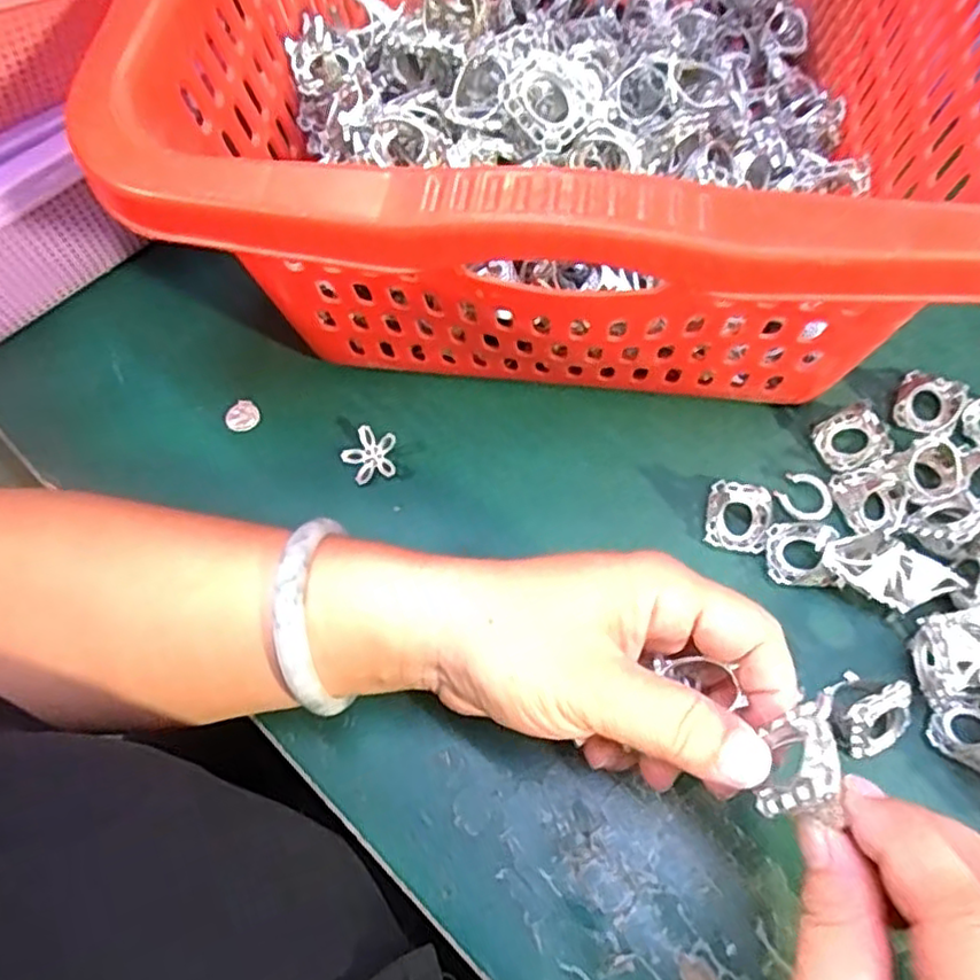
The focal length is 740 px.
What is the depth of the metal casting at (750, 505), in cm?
31.4
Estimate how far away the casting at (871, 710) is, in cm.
27.1
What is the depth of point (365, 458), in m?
0.328
